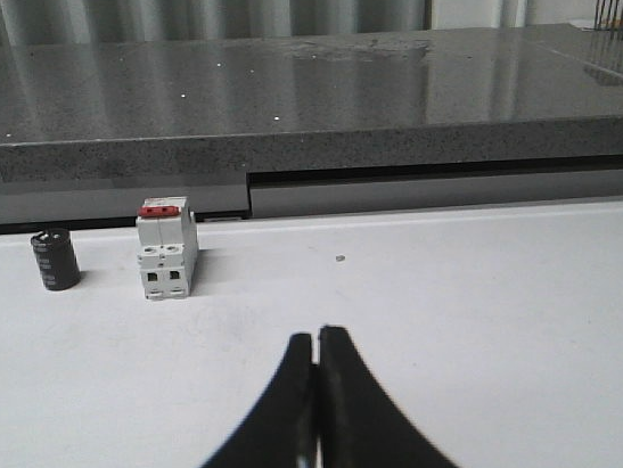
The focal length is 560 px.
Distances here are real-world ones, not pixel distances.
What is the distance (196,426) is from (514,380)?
205 mm

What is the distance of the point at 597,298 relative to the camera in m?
0.448

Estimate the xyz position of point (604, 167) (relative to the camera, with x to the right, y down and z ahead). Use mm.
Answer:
(309, -70, 594)

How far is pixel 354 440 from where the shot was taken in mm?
75

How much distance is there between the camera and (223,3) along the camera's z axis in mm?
998

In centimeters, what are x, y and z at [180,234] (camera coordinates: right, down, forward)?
(-10.5, 0.0, 45.2)

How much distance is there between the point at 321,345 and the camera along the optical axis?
10.9 cm

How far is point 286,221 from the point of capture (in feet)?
1.913

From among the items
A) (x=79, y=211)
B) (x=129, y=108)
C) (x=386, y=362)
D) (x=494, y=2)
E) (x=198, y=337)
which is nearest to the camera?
(x=386, y=362)

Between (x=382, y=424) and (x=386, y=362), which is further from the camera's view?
(x=386, y=362)

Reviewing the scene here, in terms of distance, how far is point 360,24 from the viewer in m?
1.037

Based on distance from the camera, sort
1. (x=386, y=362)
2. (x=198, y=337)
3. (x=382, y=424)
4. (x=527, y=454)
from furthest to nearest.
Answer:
(x=198, y=337)
(x=386, y=362)
(x=527, y=454)
(x=382, y=424)

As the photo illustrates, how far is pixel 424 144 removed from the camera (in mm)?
541

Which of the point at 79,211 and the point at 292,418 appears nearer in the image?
the point at 292,418

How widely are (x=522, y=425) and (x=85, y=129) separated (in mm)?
463

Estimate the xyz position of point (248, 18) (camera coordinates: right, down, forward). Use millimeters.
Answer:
(-114, -393, 1019)

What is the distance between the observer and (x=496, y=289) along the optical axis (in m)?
0.461

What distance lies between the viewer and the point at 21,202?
0.570 metres

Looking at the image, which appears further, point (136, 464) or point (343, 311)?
point (343, 311)

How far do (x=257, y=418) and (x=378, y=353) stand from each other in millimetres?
326

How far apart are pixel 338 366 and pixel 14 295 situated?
0.459 metres

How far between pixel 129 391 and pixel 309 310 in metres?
0.144

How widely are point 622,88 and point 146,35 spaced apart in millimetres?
779
